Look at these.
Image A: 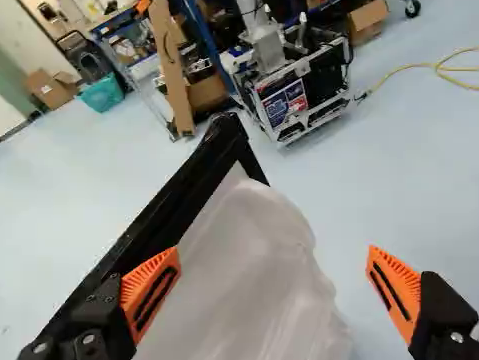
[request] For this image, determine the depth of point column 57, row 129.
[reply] Approximately 4.27 m.
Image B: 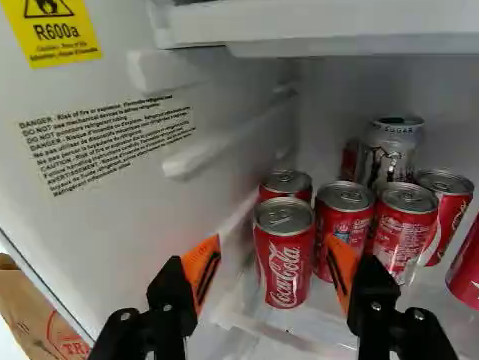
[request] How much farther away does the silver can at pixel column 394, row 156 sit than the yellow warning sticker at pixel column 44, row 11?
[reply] Approximately 0.14 m.
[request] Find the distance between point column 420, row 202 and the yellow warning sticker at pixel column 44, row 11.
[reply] Approximately 0.27 m.
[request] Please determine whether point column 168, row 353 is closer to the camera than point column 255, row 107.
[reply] Yep.
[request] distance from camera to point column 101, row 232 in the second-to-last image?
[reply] Approximately 1.72 m.
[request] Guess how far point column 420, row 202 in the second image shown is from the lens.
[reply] Approximately 0.20 m.
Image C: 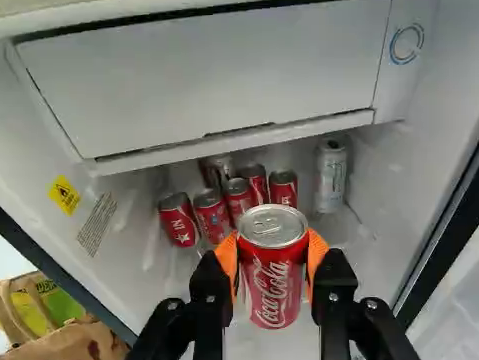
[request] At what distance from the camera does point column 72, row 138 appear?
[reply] Approximately 0.26 m.
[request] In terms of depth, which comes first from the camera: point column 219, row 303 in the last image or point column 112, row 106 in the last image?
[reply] Point column 219, row 303 in the last image.
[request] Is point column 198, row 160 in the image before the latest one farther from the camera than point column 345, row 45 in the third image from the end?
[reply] Nope.
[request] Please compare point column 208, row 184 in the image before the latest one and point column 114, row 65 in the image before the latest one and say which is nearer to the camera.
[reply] Point column 114, row 65 in the image before the latest one.
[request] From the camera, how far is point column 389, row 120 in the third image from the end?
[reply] Approximately 1.32 m.
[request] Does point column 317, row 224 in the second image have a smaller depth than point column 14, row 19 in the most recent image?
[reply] Nope.
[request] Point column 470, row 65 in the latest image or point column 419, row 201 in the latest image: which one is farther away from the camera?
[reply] Point column 419, row 201 in the latest image.
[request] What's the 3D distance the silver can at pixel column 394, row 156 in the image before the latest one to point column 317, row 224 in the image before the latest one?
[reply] Approximately 0.11 m.
